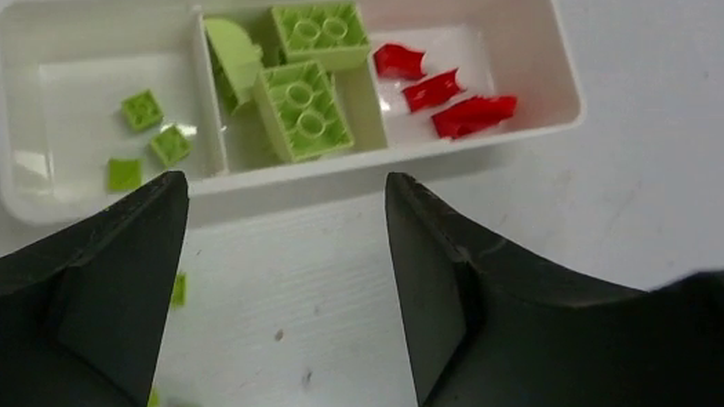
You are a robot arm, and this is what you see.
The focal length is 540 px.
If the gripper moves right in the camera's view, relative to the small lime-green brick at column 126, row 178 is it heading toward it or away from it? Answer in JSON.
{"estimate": "away from it"}

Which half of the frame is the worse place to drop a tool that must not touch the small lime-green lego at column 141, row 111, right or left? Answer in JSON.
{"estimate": "left"}

